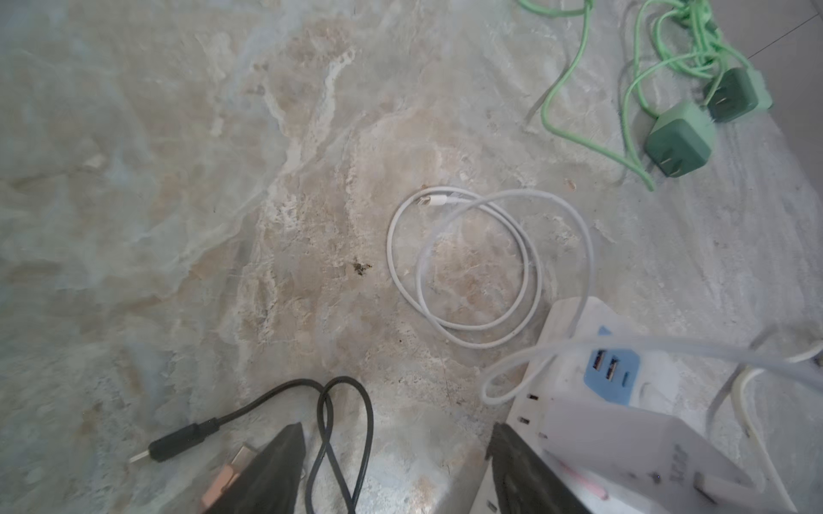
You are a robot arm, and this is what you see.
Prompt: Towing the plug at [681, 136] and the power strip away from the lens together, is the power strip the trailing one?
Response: yes

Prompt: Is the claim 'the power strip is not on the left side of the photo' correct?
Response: yes

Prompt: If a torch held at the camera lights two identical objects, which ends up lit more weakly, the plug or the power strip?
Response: the plug

